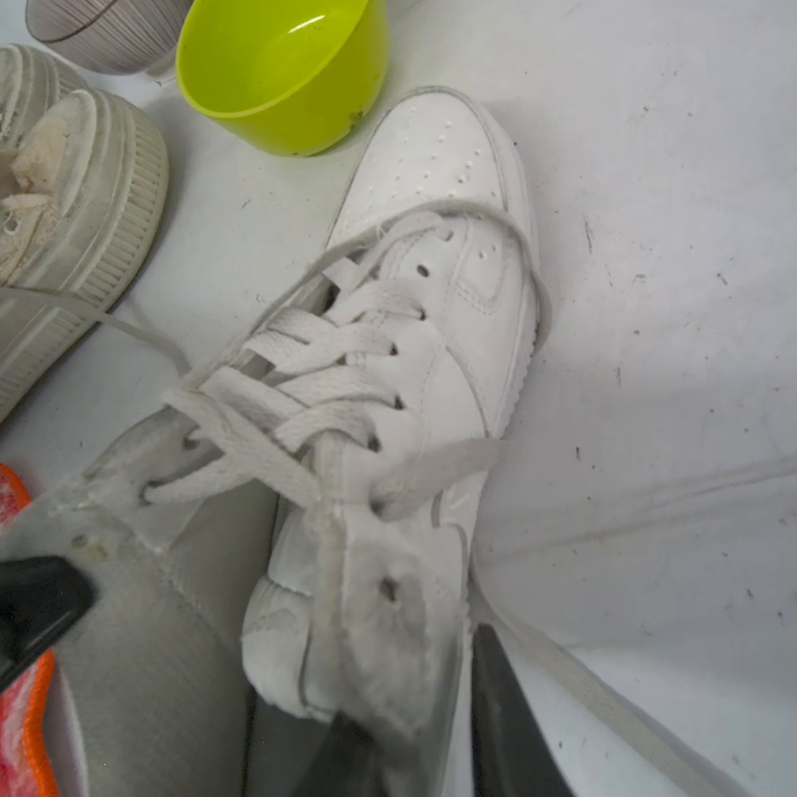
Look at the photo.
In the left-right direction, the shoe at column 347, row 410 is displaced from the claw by 0.021 m left.
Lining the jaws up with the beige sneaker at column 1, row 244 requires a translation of 0.233 m left and 0.051 m up.
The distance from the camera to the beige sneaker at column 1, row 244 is 0.238 m.
